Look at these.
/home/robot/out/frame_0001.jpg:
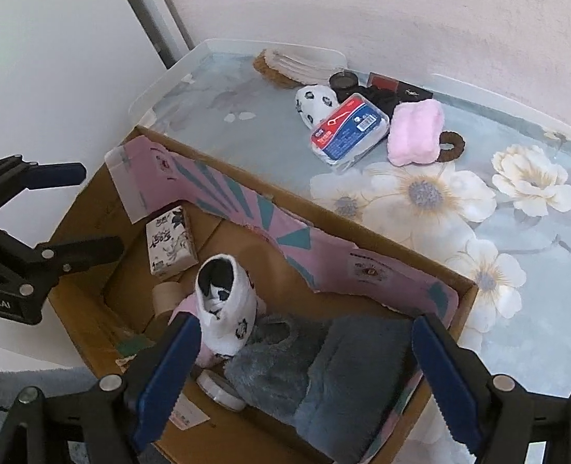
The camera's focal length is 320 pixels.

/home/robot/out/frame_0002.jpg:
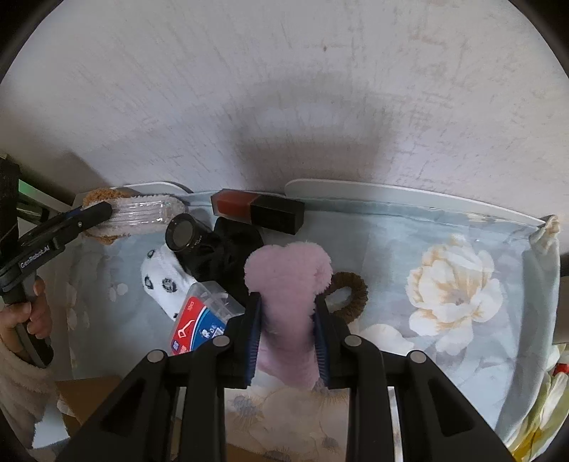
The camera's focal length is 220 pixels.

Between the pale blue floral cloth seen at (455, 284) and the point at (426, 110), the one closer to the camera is the point at (426, 110).
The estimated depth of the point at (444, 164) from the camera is 11.2 cm.
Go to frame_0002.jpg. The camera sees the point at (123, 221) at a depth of 16.7 cm.
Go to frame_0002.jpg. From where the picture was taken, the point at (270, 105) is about 10.7 cm away.
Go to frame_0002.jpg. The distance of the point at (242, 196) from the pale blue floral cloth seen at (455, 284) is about 18.8 cm.
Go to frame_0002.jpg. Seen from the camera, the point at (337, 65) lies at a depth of 7.3 cm.
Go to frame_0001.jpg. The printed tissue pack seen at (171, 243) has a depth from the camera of 28.0 cm.
